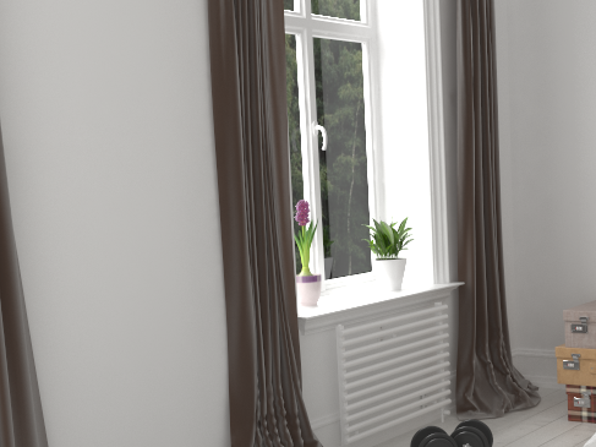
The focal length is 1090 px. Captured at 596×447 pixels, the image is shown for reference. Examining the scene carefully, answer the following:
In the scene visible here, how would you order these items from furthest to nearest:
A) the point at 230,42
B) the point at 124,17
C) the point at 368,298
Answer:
1. the point at 368,298
2. the point at 230,42
3. the point at 124,17

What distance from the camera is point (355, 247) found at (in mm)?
5514

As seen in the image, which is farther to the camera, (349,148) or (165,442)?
(349,148)

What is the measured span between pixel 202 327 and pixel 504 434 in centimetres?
172

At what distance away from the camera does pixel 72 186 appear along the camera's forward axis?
366 cm

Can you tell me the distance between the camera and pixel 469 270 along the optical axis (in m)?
5.50

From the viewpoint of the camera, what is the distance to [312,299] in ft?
15.9

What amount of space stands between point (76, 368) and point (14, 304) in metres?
0.44

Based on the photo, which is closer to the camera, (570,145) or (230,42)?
(230,42)

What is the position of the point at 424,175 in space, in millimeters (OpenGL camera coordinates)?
(639, 241, -5489)

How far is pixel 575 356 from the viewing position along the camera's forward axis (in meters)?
5.14

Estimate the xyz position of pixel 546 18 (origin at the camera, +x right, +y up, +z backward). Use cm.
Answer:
(135, 111, -591)

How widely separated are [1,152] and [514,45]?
3.53 meters

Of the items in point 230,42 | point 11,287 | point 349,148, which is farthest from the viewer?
point 349,148

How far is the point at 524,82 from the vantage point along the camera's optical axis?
6015 mm

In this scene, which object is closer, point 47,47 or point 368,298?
point 47,47

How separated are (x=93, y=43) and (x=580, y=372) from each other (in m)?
2.81

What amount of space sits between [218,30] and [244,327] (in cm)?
112

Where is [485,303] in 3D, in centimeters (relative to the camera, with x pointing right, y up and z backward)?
(97, -41, -557)

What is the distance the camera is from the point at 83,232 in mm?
3687

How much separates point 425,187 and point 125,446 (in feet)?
7.55

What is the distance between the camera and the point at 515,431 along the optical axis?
5059mm

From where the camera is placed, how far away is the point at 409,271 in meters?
5.58
